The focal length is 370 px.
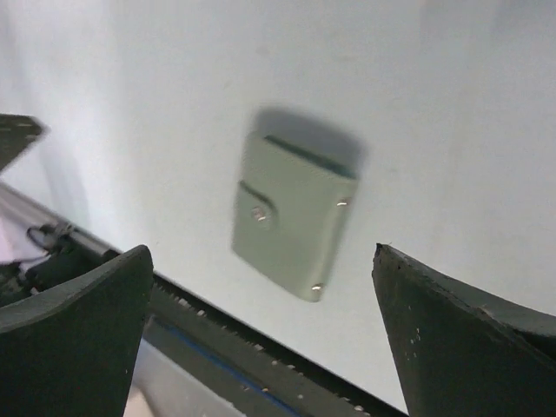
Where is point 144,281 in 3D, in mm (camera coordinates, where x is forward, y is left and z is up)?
(135, 49, -27)

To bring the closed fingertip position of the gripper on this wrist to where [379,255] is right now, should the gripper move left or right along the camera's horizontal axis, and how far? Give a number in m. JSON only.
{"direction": "right", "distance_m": 0.045}

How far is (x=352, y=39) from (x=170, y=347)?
1.327 feet

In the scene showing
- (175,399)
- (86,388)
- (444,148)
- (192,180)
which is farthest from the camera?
(175,399)

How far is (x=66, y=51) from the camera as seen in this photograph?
1.162 ft

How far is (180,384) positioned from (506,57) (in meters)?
0.500

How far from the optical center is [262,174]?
255 millimetres

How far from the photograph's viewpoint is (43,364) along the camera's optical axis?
2.89 inches

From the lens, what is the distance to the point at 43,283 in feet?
1.499

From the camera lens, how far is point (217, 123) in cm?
27.7

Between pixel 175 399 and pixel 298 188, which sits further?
pixel 175 399

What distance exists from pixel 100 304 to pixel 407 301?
0.089 m

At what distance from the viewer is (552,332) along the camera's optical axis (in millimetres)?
69

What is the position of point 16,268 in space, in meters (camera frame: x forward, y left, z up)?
(0.446, 0.324, -0.075)

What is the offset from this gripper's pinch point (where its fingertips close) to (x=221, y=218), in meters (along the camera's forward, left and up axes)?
(0.167, 0.041, 0.009)

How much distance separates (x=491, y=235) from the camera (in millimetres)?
197

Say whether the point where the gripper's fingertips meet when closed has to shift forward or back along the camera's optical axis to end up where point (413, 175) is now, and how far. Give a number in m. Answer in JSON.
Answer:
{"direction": "forward", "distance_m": 0.058}

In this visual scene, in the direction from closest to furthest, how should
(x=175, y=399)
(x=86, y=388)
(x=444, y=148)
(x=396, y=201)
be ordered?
(x=86, y=388)
(x=444, y=148)
(x=396, y=201)
(x=175, y=399)

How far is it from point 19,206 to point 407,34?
649mm

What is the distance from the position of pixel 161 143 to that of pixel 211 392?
30.6 centimetres

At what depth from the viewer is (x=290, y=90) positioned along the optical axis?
0.757ft

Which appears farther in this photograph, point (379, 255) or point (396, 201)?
point (396, 201)

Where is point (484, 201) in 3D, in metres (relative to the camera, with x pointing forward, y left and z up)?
(0.192, -0.104, 0.004)

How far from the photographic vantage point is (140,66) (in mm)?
301

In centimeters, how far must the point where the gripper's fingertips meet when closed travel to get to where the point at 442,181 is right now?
11.1
